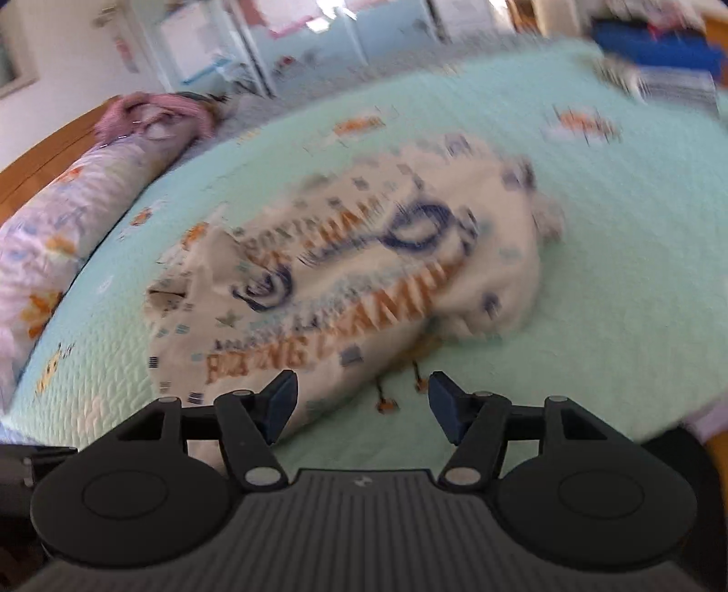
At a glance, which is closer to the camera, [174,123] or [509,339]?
[509,339]

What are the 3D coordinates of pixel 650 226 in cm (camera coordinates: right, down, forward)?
(21.5, -5.4, 18.5)

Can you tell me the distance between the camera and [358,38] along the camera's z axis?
180.5 centimetres

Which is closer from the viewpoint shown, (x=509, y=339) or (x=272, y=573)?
(x=272, y=573)

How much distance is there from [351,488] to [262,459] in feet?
0.066

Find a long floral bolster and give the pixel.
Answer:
(55,227)

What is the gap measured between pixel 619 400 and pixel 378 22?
97.77 inches

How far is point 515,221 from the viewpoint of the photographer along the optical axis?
6.91 inches

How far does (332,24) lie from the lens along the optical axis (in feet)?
5.648

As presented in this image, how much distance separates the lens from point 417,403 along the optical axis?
168 mm

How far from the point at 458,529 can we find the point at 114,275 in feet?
2.181

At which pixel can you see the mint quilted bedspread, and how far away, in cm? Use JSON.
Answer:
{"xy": [614, 273], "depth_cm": 17.4}

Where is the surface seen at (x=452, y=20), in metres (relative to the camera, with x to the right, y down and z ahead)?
(0.573, -1.867, 1.668)

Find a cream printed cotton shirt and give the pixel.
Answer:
(364, 273)

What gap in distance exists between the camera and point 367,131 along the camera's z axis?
0.503m

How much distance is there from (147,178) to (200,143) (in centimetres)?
32.5

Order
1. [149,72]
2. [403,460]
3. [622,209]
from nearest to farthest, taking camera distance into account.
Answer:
[403,460], [622,209], [149,72]

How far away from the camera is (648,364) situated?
0.129 m

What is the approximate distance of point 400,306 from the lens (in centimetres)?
17.9

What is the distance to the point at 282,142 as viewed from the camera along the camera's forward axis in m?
0.640
